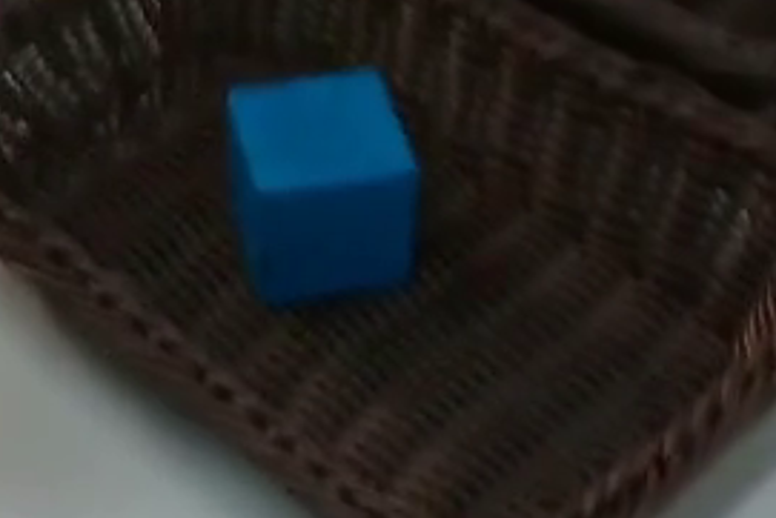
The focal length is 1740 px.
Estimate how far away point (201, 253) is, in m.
0.567
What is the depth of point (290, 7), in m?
0.632
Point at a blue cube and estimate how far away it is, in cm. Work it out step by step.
Location: (322, 181)
Endpoints: (313, 77), (338, 295)
Apparent size = √((338 - 313)² + (295 - 77)²) = 219 px
Real size ≈ 6.9 cm
Depth = focal length · real size / apparent size = 1740 · 6.9 / 219 = 54.8 cm
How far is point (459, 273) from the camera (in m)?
0.557
